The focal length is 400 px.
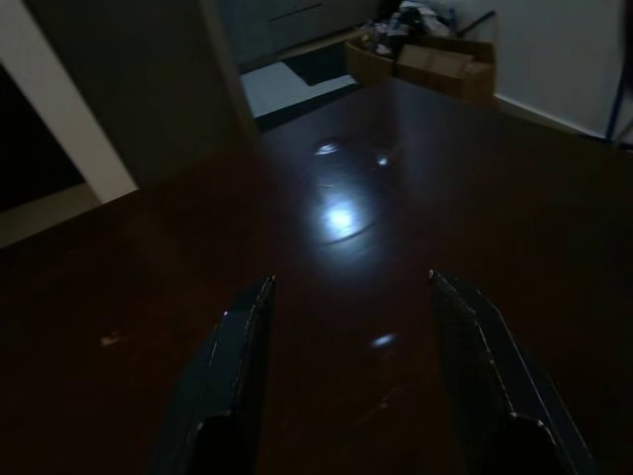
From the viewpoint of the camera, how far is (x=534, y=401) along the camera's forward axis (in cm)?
6.8

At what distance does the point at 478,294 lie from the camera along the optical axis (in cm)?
9.1

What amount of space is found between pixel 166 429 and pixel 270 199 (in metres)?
0.363

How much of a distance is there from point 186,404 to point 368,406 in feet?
0.604

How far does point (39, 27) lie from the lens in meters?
1.032

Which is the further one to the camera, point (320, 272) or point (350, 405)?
point (320, 272)

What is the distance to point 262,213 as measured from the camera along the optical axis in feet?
1.326

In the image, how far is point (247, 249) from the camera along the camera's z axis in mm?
365

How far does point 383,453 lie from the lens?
0.693 feet

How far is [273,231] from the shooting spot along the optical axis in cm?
37.8

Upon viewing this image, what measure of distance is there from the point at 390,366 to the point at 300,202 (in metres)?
0.205

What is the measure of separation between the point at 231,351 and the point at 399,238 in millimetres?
272

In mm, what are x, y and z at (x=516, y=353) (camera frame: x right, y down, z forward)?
(37, 21, 76)

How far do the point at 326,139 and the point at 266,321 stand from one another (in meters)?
0.432

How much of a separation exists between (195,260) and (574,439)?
0.342 meters

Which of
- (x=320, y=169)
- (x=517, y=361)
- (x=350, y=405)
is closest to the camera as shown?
(x=517, y=361)

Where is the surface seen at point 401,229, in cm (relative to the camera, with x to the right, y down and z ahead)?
(6.9, -0.8, 34.5)

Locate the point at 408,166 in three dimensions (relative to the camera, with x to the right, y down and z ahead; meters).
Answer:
(0.091, -0.073, 0.414)

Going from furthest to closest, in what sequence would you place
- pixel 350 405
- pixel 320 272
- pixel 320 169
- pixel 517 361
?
pixel 320 169 → pixel 320 272 → pixel 350 405 → pixel 517 361

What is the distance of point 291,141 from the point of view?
517mm

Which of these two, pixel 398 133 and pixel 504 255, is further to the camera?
pixel 398 133

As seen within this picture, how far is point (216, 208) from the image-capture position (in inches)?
16.98

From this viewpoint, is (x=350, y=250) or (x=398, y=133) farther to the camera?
(x=398, y=133)
